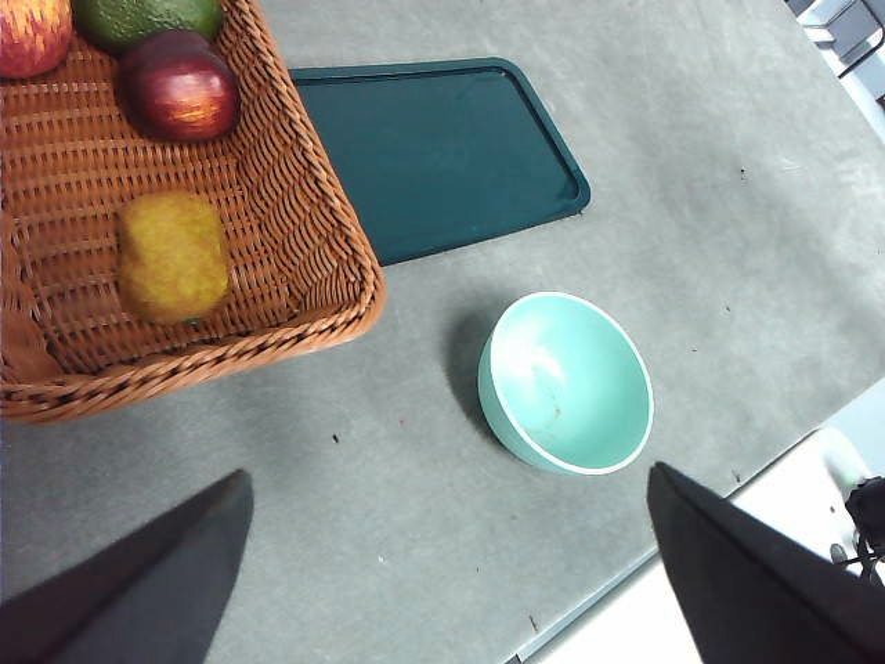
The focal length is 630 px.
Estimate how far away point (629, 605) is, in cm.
40.5
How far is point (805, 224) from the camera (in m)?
0.696
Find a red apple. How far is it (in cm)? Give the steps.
Position in the image: (176, 83)
Endpoints: (118, 85), (237, 85)
Span in the image = 237 − 118 = 119 px
True span ≈ 6.6 cm
Distance = focal length × true span ÷ span in the image = 630 × 6.6 ÷ 119 = 34.9 cm
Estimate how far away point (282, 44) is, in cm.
47.1
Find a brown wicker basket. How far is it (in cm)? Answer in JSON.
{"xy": [306, 273], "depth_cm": 37.3}
